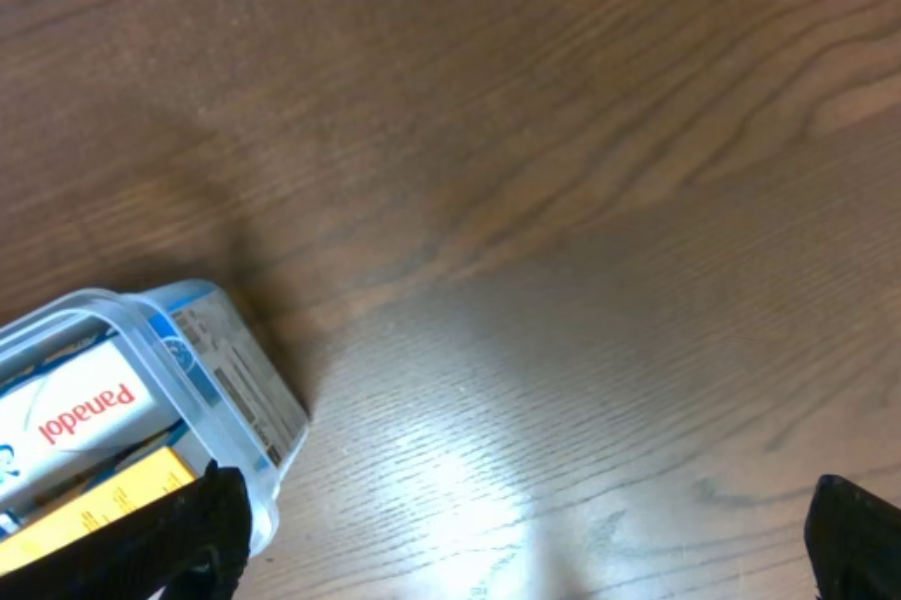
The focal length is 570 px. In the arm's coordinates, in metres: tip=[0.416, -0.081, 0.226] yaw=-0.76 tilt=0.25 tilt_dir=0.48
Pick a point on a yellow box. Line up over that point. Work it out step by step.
Yellow box: at (155, 477)
Where the gripper would land: (496, 290)
Error right in the image ≈ -0.153 m
Error up in the image ≈ -0.068 m
Image right, in the arm's axes = (cos(yaw), sin(yaw)) = (cos(-0.76), sin(-0.76)) = (0.725, -0.689)
Image up, in the arm's axes = (-sin(yaw), cos(yaw)) = (0.689, 0.725)
Move = error right · image right + error up · image up = -0.153 · (0.725, -0.689) + (-0.068) · (0.689, 0.725) = (-0.158, 0.056) m
New position = tip + move = (0.416, -0.081) + (-0.158, 0.056) = (0.258, -0.025) m
Length of the move = √((-0.158)² + 0.056²) = 0.168 m
Lined up already (within 0.02 m)? 0.168 ≥ 0.02, so no
